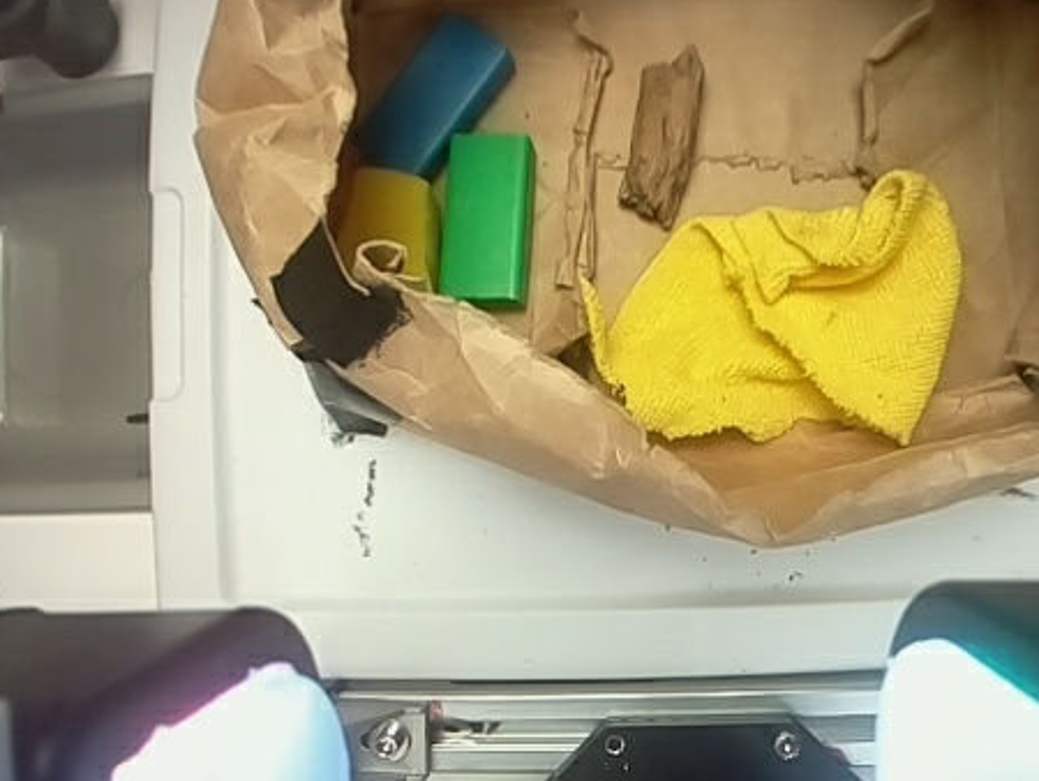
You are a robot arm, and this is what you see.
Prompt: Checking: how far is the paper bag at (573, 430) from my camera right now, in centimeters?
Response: 15.3 centimeters.

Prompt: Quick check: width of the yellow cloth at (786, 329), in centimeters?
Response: 7.6 centimeters.

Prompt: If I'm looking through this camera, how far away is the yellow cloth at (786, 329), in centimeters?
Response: 25.4 centimeters.

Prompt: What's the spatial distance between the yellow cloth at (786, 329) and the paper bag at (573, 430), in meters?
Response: 0.126 meters.

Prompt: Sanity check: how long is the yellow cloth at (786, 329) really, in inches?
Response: 4.7 inches.

